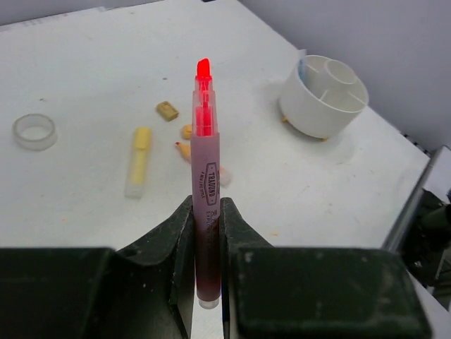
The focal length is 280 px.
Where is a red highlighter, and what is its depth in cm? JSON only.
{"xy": [206, 134], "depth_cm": 10.0}
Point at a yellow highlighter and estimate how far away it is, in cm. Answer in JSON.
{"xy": [143, 133], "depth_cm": 42.3}
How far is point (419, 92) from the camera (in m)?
0.642
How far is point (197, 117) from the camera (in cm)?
9.9
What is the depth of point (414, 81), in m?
0.639
